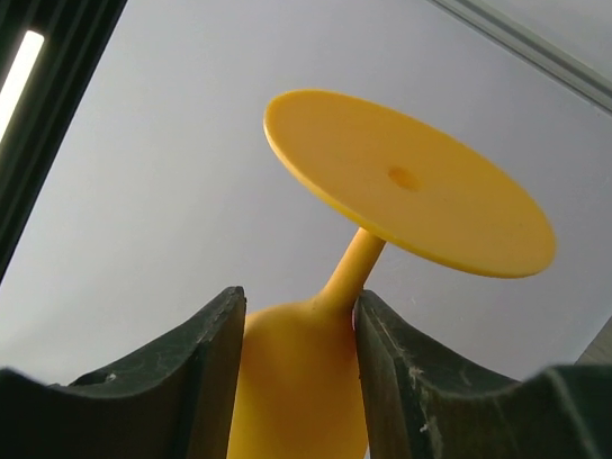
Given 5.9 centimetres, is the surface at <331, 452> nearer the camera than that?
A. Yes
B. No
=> B
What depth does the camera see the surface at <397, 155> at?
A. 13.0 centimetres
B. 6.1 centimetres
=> A
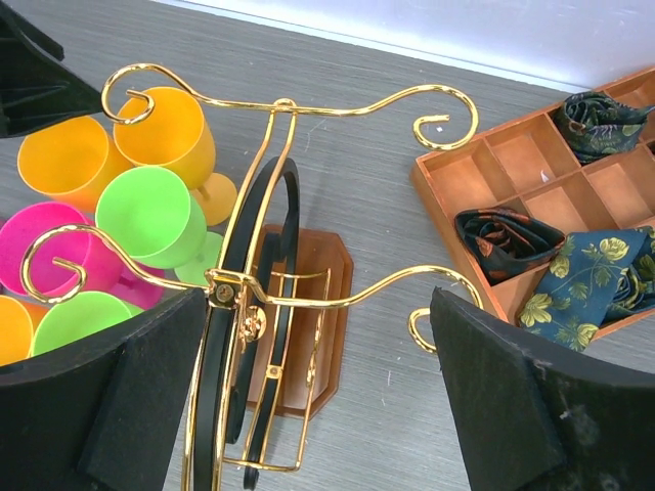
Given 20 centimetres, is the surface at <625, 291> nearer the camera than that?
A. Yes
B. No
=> B
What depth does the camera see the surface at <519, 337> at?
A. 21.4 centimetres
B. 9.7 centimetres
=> B
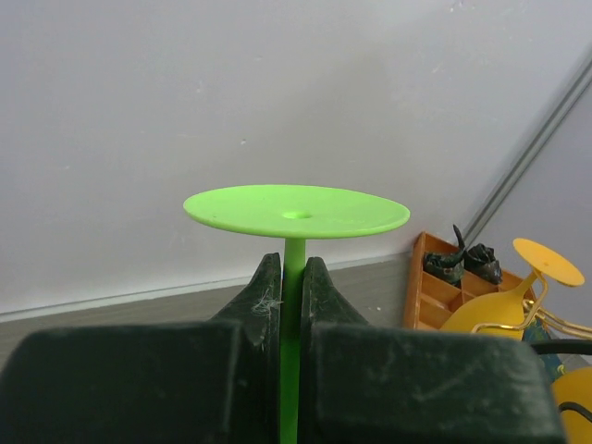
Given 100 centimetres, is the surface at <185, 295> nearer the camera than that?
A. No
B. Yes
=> B
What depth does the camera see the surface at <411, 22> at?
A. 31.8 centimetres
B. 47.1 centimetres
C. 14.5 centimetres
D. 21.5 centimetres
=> B
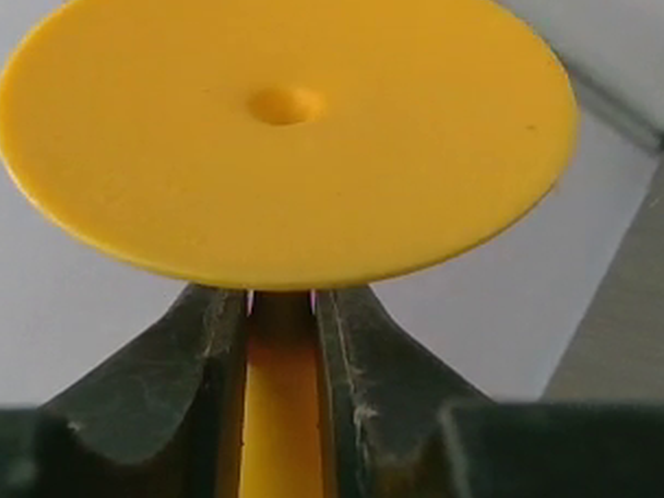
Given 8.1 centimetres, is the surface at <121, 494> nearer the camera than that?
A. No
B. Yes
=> B
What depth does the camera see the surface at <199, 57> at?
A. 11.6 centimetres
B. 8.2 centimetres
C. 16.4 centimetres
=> A
